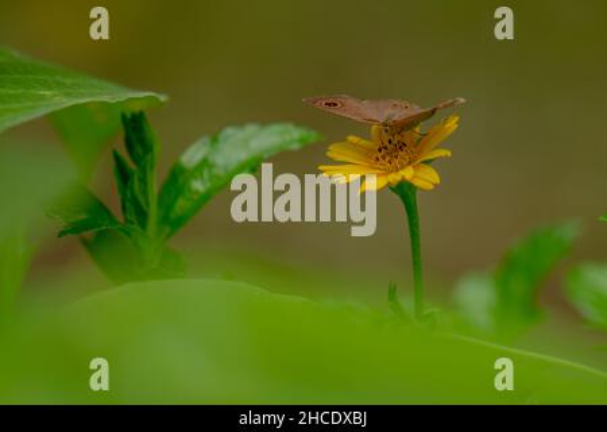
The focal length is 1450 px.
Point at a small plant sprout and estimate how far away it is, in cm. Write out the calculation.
Position in the image: (166, 199)
Endpoints: (82, 242), (287, 123)
Span in the image = √((287 - 82)² + (242 - 123)²) = 237 px
Physical span ≈ 5.6 cm
Distance from the camera = focal length × physical span / span in the image = 1450 × 5.6 / 237 = 34.3 cm
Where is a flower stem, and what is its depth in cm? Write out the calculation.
Position in the image: (414, 239)
Endpoints: (406, 182), (421, 316)
Span in the image = √((421 - 406)² + (316 - 182)²) = 135 px
Physical span ≈ 2.9 cm
Distance from the camera = focal length × physical span / span in the image = 1450 × 2.9 / 135 = 31.1 cm
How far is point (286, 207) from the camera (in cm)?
32.8
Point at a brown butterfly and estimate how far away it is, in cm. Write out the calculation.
Position in the image: (379, 110)
Endpoints: (304, 100), (464, 101)
Span in the image = √((464 - 304)² + (101 - 100)²) = 160 px
Physical span ≈ 3.4 cm
Distance from the camera = focal length × physical span / span in the image = 1450 × 3.4 / 160 = 30.8 cm
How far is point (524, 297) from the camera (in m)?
0.43
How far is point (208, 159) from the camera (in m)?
0.35
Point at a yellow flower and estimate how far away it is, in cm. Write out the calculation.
Position in the image: (391, 155)
Endpoints: (319, 168), (448, 150)
Span in the image = √((448 - 319)² + (168 - 150)²) = 130 px
Physical span ≈ 2.8 cm
Distance from the camera = focal length × physical span / span in the image = 1450 × 2.8 / 130 = 31.2 cm
